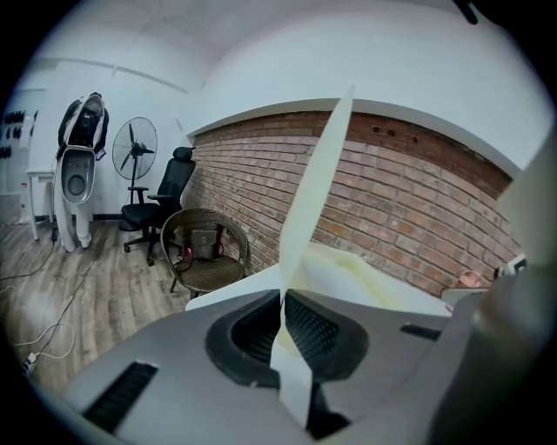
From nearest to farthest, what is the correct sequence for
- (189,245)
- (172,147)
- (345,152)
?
(345,152) < (189,245) < (172,147)

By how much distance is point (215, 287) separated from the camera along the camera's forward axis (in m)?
0.595

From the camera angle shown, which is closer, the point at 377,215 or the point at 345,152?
the point at 377,215

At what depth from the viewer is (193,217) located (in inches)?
31.71

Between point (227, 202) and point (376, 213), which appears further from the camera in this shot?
point (227, 202)

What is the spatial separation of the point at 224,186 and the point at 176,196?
22.58 inches

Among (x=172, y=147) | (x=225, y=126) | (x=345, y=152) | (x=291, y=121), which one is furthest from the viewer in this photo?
(x=172, y=147)

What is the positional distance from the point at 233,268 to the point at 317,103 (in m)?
1.080

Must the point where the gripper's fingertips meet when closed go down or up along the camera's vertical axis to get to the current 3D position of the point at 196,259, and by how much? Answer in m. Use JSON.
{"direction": "down", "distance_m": 0.191}

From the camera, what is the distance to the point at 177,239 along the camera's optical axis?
4.536 feet

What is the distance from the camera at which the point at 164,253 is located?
0.504m

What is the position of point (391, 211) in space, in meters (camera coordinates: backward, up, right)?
(-0.462, 0.049, 0.476)

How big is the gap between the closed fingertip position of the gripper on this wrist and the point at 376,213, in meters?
0.576

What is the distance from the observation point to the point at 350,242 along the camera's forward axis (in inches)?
22.21

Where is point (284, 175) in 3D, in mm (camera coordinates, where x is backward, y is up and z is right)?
(-760, 288, 26)

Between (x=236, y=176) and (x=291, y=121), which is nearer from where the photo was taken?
(x=291, y=121)

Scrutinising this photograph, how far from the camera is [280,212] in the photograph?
0.778 meters

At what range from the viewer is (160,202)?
3.190ft

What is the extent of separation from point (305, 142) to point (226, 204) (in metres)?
0.799

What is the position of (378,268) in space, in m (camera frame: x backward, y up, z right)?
(-0.491, -0.203, 0.441)

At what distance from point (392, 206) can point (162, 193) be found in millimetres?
1948

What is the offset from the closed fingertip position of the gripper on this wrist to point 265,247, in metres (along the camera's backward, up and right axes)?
(-0.738, -0.106, -0.099)

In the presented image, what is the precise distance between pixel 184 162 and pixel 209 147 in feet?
1.154

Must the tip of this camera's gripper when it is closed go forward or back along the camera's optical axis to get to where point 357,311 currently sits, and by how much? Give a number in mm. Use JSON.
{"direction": "back", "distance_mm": 47}

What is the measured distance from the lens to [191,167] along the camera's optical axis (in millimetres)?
1158

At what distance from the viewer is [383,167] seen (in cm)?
46.9

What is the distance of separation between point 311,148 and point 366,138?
293mm
